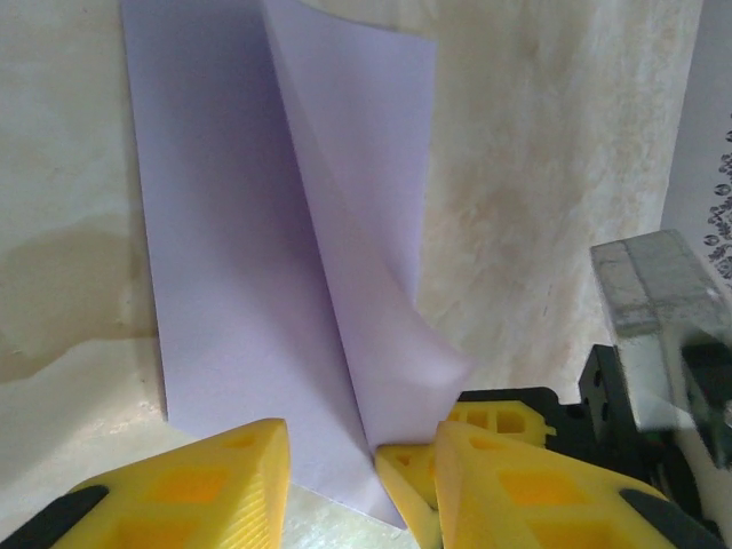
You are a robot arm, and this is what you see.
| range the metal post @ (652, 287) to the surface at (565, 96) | 7.0 in |
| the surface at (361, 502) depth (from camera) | 7.0 in |
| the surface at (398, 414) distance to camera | 6.5 in |
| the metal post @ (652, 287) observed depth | 4.3 in |
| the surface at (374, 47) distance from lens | 5.4 in |
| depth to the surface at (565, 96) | 9.7 in |
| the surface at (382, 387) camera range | 6.3 in |
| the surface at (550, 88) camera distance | 9.1 in |
